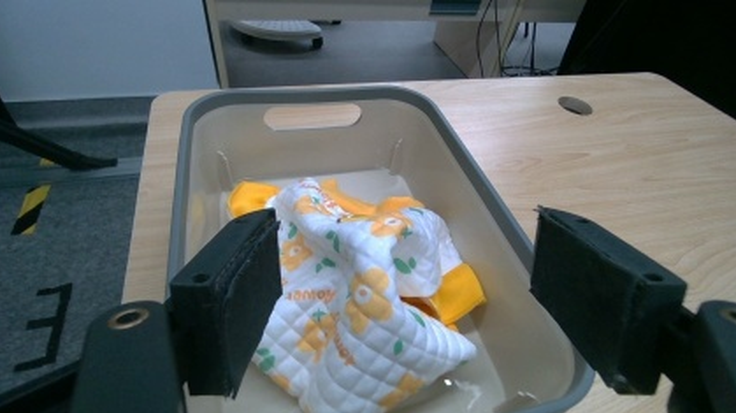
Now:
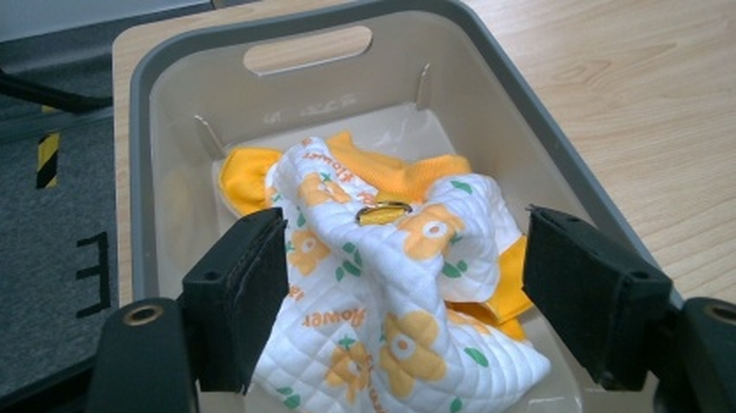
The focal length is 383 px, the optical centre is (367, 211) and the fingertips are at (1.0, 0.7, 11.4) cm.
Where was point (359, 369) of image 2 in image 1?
[326, 336]
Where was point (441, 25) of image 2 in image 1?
[412, 112]
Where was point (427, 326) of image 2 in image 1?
[382, 278]
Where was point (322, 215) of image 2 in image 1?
[311, 219]
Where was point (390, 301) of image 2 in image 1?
[357, 265]
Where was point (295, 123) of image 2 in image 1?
[294, 172]
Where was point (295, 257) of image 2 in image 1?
[284, 259]
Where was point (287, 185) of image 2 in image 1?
[284, 206]
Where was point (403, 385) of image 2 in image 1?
[360, 325]
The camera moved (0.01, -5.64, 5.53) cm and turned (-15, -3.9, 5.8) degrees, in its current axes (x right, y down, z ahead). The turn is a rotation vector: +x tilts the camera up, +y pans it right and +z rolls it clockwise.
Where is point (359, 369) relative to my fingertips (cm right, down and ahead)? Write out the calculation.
In image 1: (326, 336)
Lens distortion: small
Corrected for the turn = (326, 336) rotated by (15, 3.9, -5.8) degrees = (361, 233)
Parallax in y = 233 − 369 = -136 px
Pixels from centre = 233 − 211 = 22 px
Depth = (focal length × move down − pixels from centre × move ahead) / parallax = (383 × (-5.64) − 22 × 5.53) / (-136) = (-2160.12 − 121.66) / (-136) = -2281.78 / (-136) = 16.8 cm
Right of the camera = (x − centre x) × depth / focal length = (359 − 367) × 16.8 / 383 = -0.4 cm
Down from the camera = (y − centre y) × depth / focal length = (369 − 211) × 16.8 / 383 = 6.9 cm
Offset = (right, down, depth) − fingertips = (-0.4, 6.9, 16.8) − (1.0, 0.7, 11.4) = (-1.4, 6.2, 5.4) cm
Is that point where the fingertips would close? no
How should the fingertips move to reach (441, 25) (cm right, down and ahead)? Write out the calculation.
In image 1: (412, 112)
Lens distortion: small
Corrected for the turn = (412, 112) rotated by (15, 3.9, -5.8) degrees = (428, -13)
Parallax in y = -13 − 25 = -38 px
Pixels from centre = -13 − 211 = -224 px
Depth = (focal length × move down − pixels from centre × move ahead) / parallax = (383 × (-5.64) − (-224) × 5.53) / (-38) = (-2160.12 − (-1238.72)) / (-38) = -921.4 / (-38) = 24.2 cm
Right of the camera = (x − centre x) × depth / focal length = (441 − 367) × 24.2 / 383 = 4.7 cm
Down from the camera = (y − centre y) × depth / focal length = (25 − 211) × 24.2 / 383 = -11.8 cm
Offset = (right, down, depth) − fingertips = (4.7, -11.8, 24.2) − (1.0, 0.7, 11.4) = (3.7, -12.5, 12.8) cm
Is that point where the fingertips would close? no
